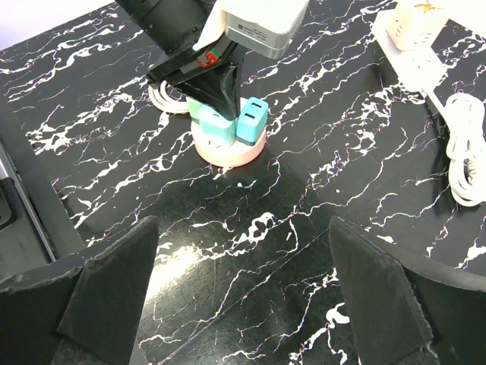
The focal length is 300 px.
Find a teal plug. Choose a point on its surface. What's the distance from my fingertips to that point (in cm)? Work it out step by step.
Where the fingertips would meet: pixel (242, 224), depth: about 14.9 cm
Teal plug: pixel (252, 121), depth: about 34.1 cm
Ahead = object depth - fingertip depth = 34.1 - 14.9 = 19.2 cm
Right of the fingertips: about 0.9 cm
Down from the fingertips: about -9.3 cm
Distance = sqrt(ahead^2 + right^2 + down^2) = sqrt(19.2^2 + 0.9^2 + (-9.3)^2) = 21.4 cm
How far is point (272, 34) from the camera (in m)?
0.184
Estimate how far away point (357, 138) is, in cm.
41.8
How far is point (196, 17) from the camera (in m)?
0.225
